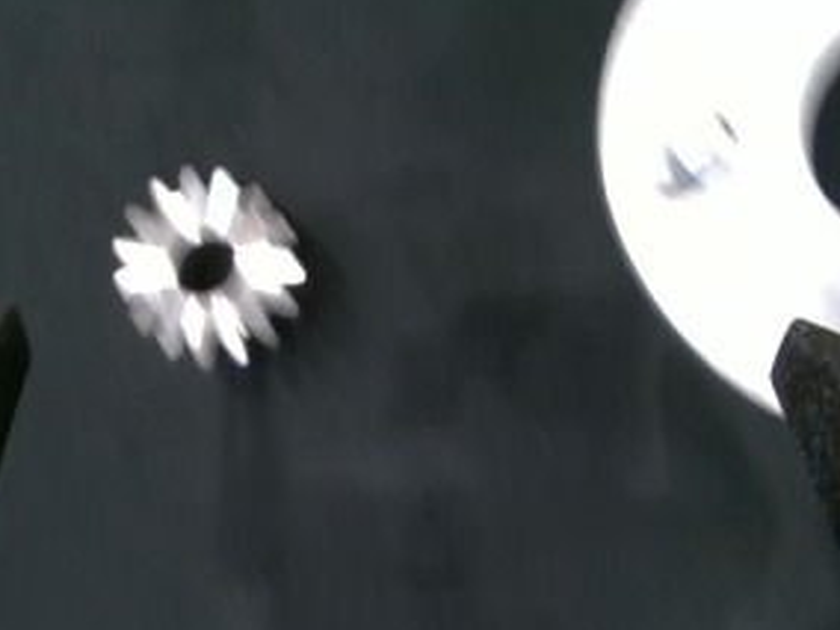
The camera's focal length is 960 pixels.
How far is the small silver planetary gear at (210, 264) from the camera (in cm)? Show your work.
Real size ≈ 4.0 cm
Endpoints: (149, 333), (268, 202)
Size in the image = √((268 − 149)² + (333 − 202)²) = 177 px
Distance = focal length × real size / size in the image = 960 × 4.0 / 177 = 21.7 cm
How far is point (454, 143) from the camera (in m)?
0.230
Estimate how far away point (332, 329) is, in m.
0.236
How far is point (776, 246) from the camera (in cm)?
21.6
